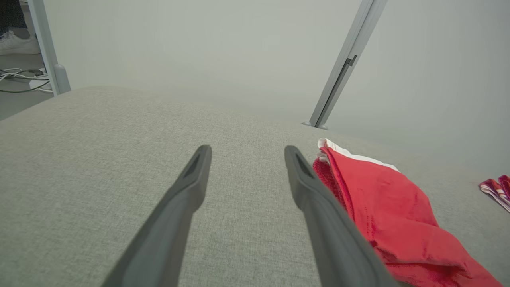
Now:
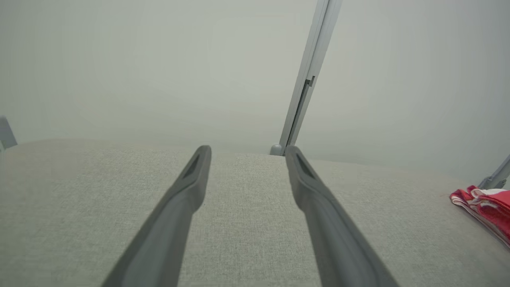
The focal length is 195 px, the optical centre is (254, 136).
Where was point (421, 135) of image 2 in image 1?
[458, 131]
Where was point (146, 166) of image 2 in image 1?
[199, 116]
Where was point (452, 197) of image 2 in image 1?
[481, 186]
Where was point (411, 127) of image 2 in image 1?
[448, 121]
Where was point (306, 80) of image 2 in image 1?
[347, 59]
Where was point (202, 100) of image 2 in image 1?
[242, 70]
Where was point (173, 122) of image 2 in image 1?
[212, 89]
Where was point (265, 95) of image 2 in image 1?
[303, 71]
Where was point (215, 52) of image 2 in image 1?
[261, 23]
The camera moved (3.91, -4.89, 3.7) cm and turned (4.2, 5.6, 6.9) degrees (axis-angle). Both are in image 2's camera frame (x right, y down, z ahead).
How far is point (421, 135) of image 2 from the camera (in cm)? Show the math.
In image 1: (458, 131)
Lens distortion: too large to triangulate
Depth: about 76.4 cm
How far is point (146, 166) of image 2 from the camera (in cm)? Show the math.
In image 1: (199, 116)
Lens distortion: small
Corrected for the turn = (199, 116) rotated by (-4.2, -5.6, -6.9) degrees = (177, 138)
Disparity in x = 177 - 146 = 31 px
Pixels from centre = 177 - 254 = -77 px
Depth = (focal length * move right - pixels from centre * move ahead) / disparity = (195 * 3.91 - (-77) * 3.7) / 31 = (762.45 - (-284.9)) / 31 = 1047.35 / 31 = 33.8 cm
